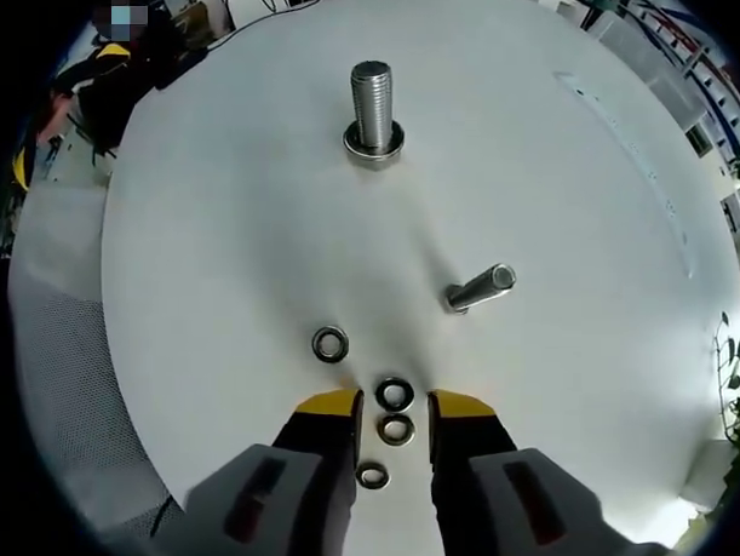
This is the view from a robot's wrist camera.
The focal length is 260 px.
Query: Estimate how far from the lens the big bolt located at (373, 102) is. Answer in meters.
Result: 0.103 m
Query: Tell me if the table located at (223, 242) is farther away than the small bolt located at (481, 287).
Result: Yes
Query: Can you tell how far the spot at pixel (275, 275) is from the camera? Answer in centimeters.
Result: 14.3 cm
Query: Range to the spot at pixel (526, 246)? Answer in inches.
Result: 5.4 in
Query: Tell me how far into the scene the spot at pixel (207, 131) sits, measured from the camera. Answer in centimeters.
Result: 18.0 cm
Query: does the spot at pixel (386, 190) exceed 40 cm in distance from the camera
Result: No
